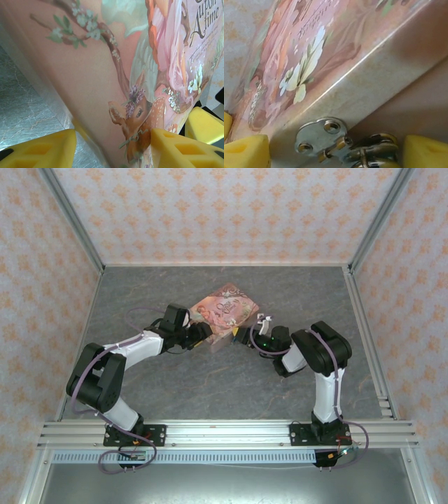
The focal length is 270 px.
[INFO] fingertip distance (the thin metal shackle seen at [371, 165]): 13 mm
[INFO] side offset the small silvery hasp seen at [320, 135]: left 5 mm
